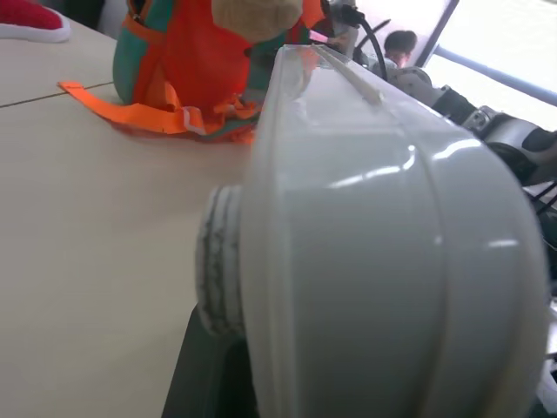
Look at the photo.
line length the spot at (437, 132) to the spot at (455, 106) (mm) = 392
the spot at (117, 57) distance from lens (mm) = 378
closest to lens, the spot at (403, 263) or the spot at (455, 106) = spot at (403, 263)
